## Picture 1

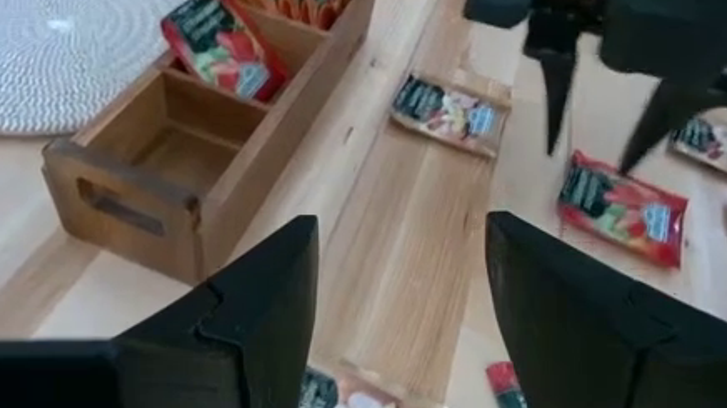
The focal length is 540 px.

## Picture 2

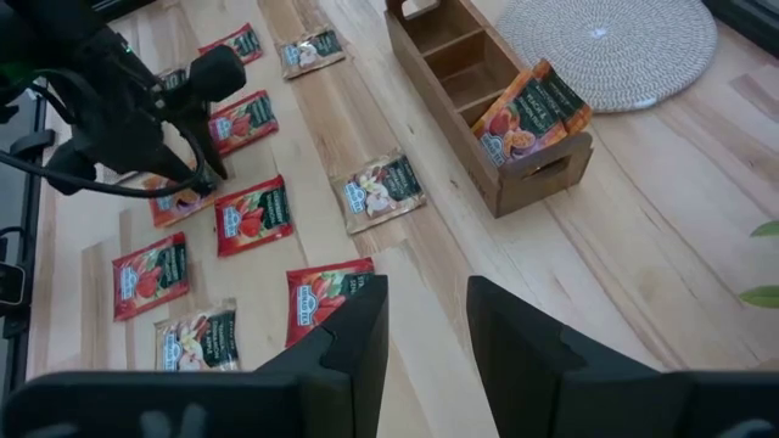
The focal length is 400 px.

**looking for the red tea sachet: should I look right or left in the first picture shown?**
Right

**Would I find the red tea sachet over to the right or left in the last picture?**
Left

